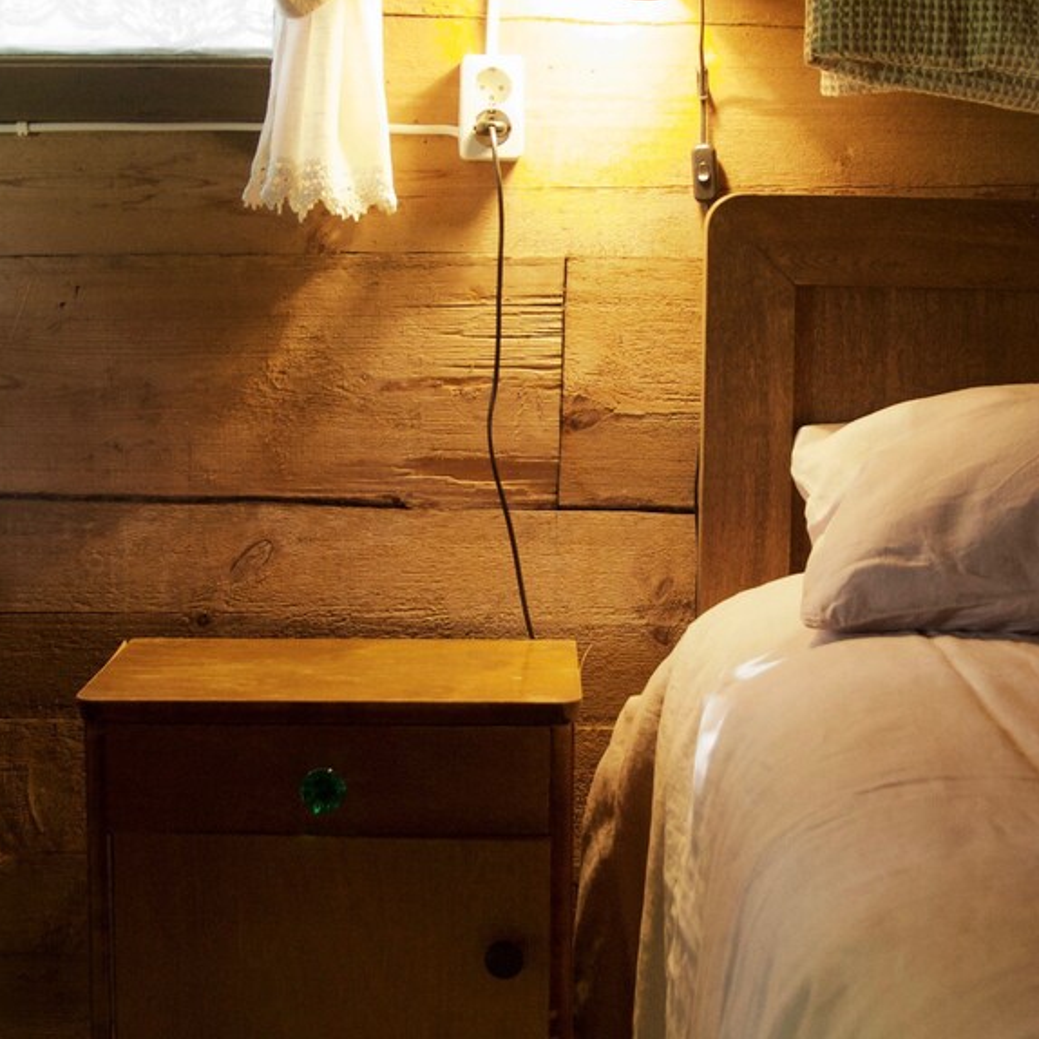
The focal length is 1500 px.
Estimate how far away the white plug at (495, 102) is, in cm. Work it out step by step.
Endpoints: (489, 55), (489, 160)
True size ≈ 11.7 cm
Size in pixels = 160 - 55 = 105 px
Distance from the camera = focal length · true size / size in pixels = 1500 · 11.7 / 105 = 167.1 cm
